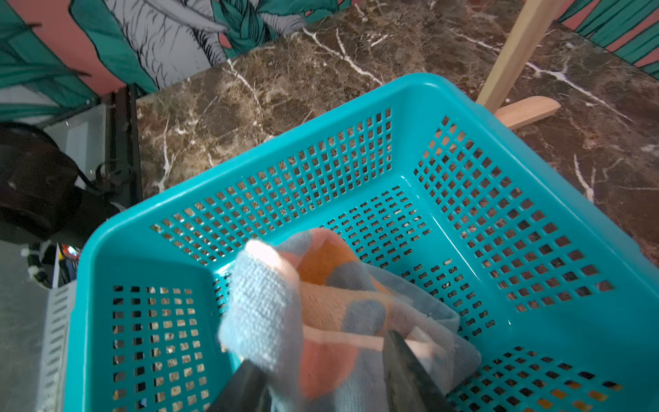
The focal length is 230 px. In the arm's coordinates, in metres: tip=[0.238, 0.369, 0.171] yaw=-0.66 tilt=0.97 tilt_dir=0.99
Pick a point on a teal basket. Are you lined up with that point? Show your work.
Teal basket: pixel (250, 166)
Where the gripper would land if lowered straight down: (344, 346)
Offset right in the image ≈ -0.074 m
Offset up in the image ≈ 0.130 m
Image right, in the arm's axes = (cos(yaw), sin(yaw)) = (cos(-0.66), sin(-0.66)) = (0.790, -0.613)
Image up, in the arm's axes = (-sin(yaw), cos(yaw)) = (0.613, 0.790)
Move = offset right × image right + offset up × image up = -0.074 × (0.790, -0.613) + 0.130 × (0.613, 0.790) = (0.021, 0.148) m
Goal = tip + move = (0.238, 0.369) + (0.021, 0.148) = (0.259, 0.517) m
Length of the move = √(0.021² + 0.148²) = 0.149 m
Lined up (within 0.02 m)? 0.149 ≥ 0.02, so no
